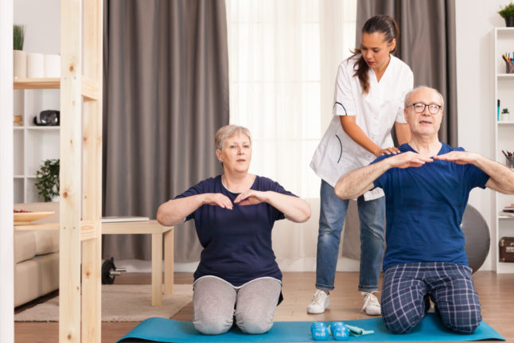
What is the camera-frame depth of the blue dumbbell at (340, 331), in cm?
258.4
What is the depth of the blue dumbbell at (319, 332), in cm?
258.2
